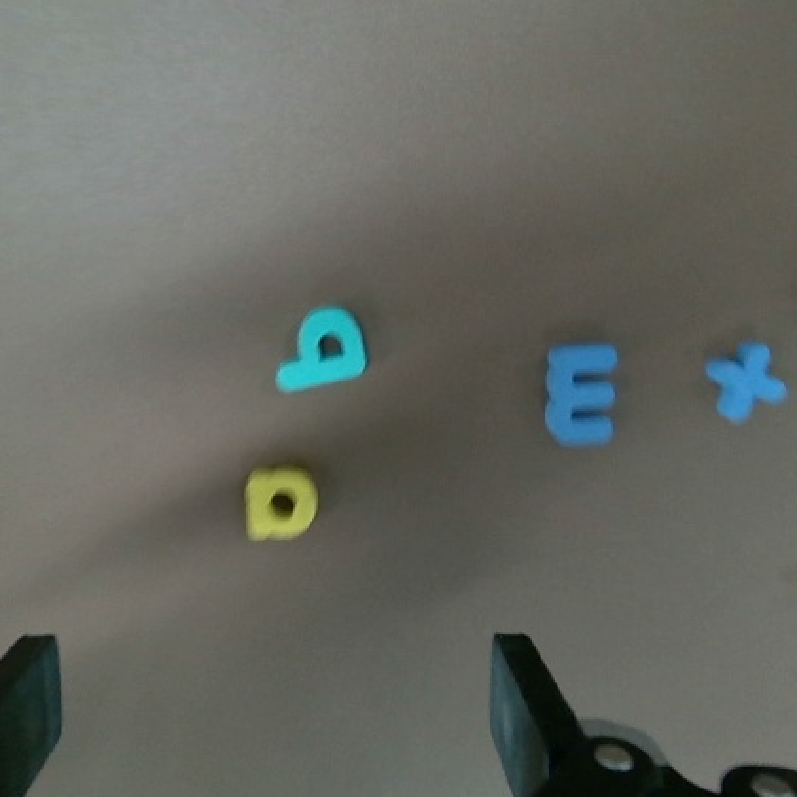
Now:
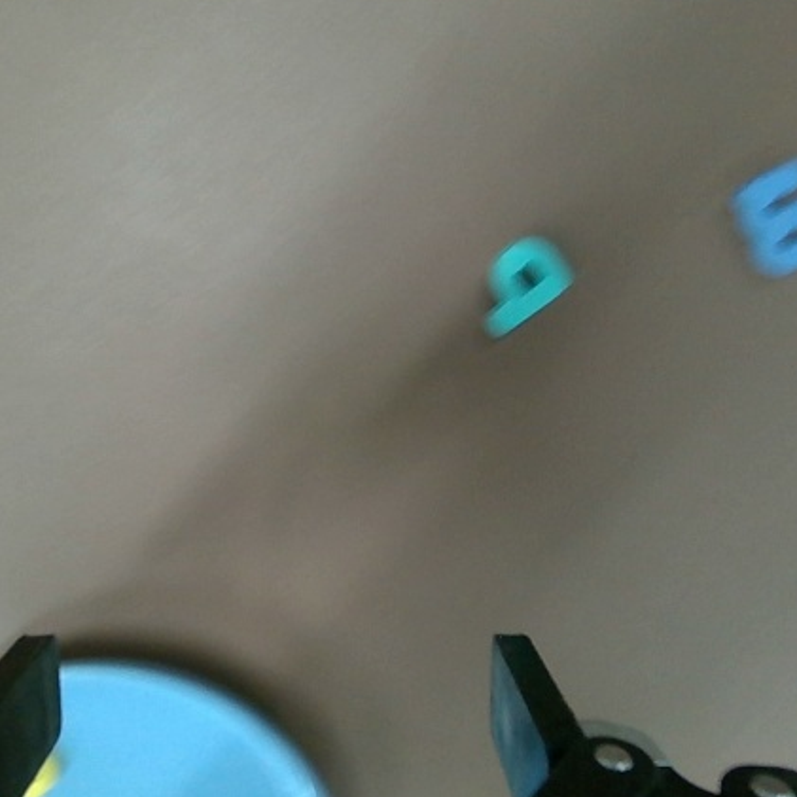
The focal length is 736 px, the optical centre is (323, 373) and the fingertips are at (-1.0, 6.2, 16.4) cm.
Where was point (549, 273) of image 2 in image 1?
[347, 352]
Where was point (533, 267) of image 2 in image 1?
[335, 339]
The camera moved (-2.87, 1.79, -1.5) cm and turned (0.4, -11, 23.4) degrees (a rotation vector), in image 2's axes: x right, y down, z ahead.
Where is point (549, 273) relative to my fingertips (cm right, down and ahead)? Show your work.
In image 1: (347, 352)
Lens distortion: small
Without the rotation = (347, 352) rotated by (-0.4, 11, -23.4) degrees = (477, 320)
Shift in x = 477 - 549 = -72 px
Pixels from centre = 477 - 323 = 154 px
Depth = (focal length * move right - pixels from centre * move ahead) / shift = (736 * (-2.87) - 154 * (-1.5)) / (-72) = (-2112.32 - (-231)) / (-72) = -1881.32 / (-72) = 26.1 cm
Right of the camera = (x - centre x) * depth / focal length = (549 - 323) * 26.1 / 736 = 8.0 cm
Down from the camera = (y - centre y) * depth / focal length = (273 - 373) * 26.1 / 736 = -3.5 cm
Offset = (right, down, depth) - fingertips = (8.0, -3.5, 26.1) - (-1.0, 6.2, 16.4) = (9.0, -9.7, 9.7) cm
Is that point where the fingertips would close? no
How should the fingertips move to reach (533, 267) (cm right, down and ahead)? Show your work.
In image 1: (335, 339)
Lens distortion: small
Without the rotation = (335, 339) rotated by (-0.4, 11, -23.4) degrees = (461, 312)
Shift in x = 461 - 533 = -72 px
Pixels from centre = 461 - 323 = 138 px
Depth = (focal length * move right - pixels from centre * move ahead) / shift = (736 * (-2.87) - 138 * (-1.5)) / (-72) = (-2112.32 - (-207)) / (-72) = -1905.32 / (-72) = 26.5 cm
Right of the camera = (x - centre x) * depth / focal length = (533 - 323) * 26.5 / 736 = 7.6 cm
Down from the camera = (y - centre y) * depth / focal length = (267 - 373) * 26.5 / 736 = -3.8 cm
Offset = (right, down, depth) - fingertips = (7.6, -3.8, 26.5) - (-1.0, 6.2, 16.4) = (8.6, -10.0, 10.1) cm
Is that point where the fingertips would close? no
